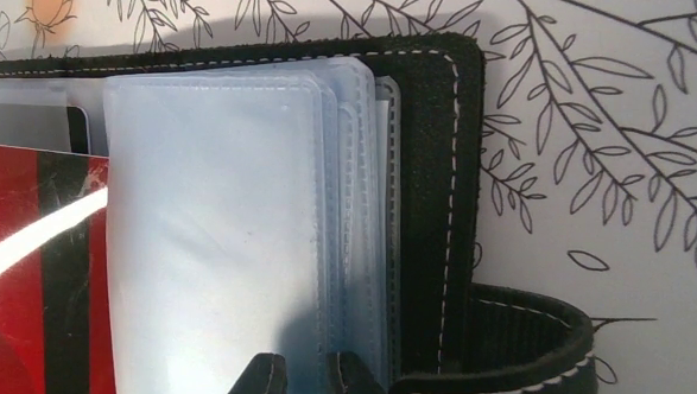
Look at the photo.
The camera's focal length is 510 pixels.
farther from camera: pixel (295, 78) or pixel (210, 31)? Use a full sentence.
Between pixel (295, 78) and pixel (210, 31), the greater distance from the camera belongs to pixel (210, 31).
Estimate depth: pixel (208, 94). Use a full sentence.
Along the camera's viewing axis, pixel (208, 94) is 91mm out.
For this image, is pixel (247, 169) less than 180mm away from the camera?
yes
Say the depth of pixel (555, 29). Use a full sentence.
Pixel (555, 29) has a depth from the camera of 78mm.
